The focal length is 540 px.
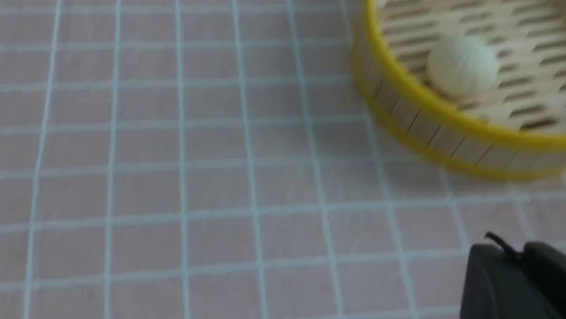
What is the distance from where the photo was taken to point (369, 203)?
0.410m

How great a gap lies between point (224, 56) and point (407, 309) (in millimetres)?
252

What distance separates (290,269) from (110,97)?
7.77 inches

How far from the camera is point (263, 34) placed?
19.07 inches

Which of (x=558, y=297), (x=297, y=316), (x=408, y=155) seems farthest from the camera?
(x=408, y=155)

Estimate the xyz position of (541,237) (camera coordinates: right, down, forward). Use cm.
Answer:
(19.6, 5.9, 41.1)

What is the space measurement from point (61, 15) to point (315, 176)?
25.9 centimetres

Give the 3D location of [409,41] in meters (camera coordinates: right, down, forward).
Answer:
(0.105, -0.098, 0.450)

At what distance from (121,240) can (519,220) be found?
0.294 meters

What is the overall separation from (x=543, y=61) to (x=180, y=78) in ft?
1.017

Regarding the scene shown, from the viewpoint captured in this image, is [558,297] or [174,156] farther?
[174,156]

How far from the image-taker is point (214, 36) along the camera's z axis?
0.478 meters

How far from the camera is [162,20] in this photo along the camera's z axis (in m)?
0.481

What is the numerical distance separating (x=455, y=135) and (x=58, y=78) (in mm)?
311

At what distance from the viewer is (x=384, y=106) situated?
43.0 centimetres

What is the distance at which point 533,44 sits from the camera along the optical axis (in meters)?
0.459

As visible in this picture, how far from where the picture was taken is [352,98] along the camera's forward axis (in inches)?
18.01

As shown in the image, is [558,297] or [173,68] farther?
[173,68]

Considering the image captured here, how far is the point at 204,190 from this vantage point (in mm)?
404

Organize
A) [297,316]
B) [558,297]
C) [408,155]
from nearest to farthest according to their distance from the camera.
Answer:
[558,297] < [297,316] < [408,155]

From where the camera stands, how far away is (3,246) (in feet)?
1.218

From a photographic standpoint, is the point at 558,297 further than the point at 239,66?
No

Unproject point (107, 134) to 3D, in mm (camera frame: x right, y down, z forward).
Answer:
(-133, -19, 420)
